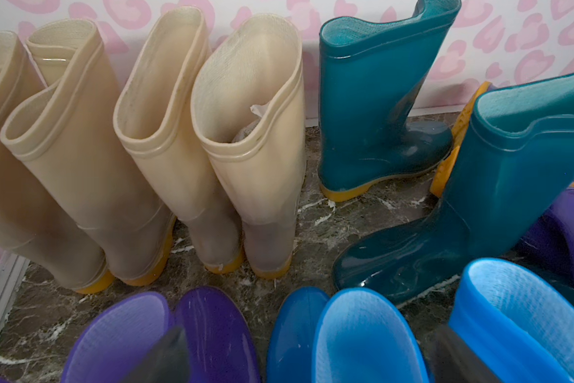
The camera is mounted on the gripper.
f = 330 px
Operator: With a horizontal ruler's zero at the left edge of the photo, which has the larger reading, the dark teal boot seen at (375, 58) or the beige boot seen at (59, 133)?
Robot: The dark teal boot
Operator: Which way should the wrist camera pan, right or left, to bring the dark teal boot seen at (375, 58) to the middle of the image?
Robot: Right
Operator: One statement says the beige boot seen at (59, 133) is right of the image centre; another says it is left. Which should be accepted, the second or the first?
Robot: The second
